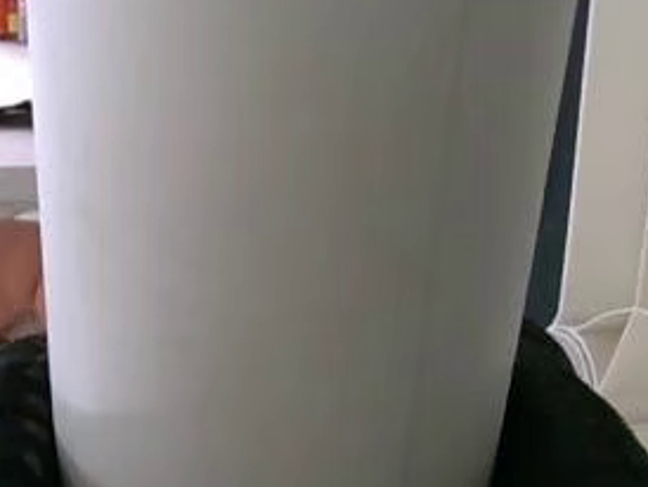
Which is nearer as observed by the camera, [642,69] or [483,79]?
[483,79]

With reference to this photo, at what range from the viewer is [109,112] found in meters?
0.059

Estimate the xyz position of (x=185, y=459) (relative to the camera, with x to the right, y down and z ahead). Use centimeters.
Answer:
(-0.9, 1.4, 6.2)

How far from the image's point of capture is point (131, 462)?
0.209 feet

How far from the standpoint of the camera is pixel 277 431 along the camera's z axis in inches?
2.43

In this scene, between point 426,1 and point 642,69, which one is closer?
point 426,1

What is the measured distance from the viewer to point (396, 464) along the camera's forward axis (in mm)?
65

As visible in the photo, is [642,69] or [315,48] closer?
[315,48]

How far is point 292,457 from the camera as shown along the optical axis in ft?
0.204

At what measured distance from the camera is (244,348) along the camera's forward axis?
60 mm

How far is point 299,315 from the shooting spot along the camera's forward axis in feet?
0.196

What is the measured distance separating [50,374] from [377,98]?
0.032 meters

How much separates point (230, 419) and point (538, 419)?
0.094 ft

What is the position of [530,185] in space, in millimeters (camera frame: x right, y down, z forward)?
(13, -4, 67)

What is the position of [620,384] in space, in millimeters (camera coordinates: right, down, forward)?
(105, 52, 364)

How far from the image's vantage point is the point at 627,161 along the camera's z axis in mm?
365

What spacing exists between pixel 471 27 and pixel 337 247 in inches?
0.59

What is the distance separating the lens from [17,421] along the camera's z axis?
0.071 m
